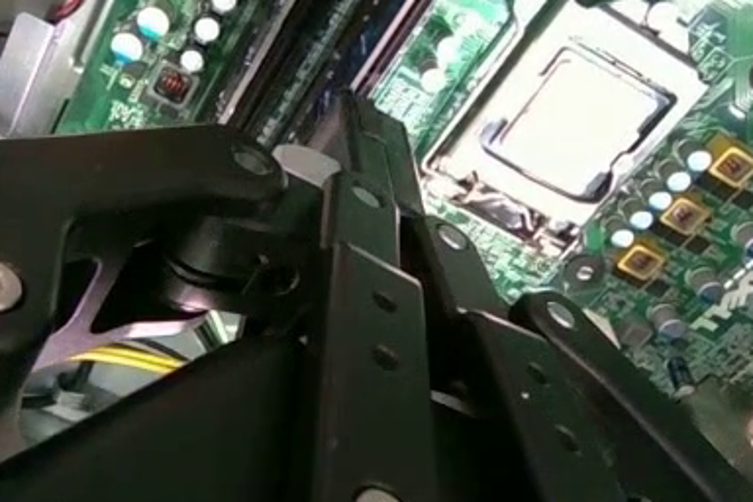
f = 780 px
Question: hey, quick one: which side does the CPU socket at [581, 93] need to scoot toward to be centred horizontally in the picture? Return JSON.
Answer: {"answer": "left"}

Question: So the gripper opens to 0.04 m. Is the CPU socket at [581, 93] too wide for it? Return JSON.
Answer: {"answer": true}

